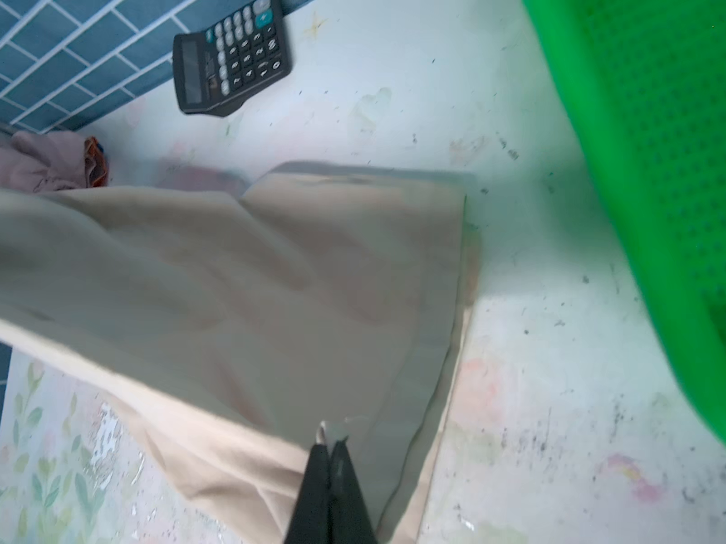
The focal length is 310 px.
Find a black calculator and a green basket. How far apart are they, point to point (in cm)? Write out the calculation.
Black calculator: at (228, 61), depth ≈ 37.0 cm
Green basket: at (652, 63), depth ≈ 20.6 cm
Offset across the image ≈ 35.4 cm
Depth offset = 37.0 - 20.6 = 16.4 cm
Distance = √(offset across the image² + depth offset²) = √(35.4² + 16.4²) = 39.0 cm
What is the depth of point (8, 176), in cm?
45.0
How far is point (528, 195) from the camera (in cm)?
22.9
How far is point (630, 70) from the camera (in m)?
0.21
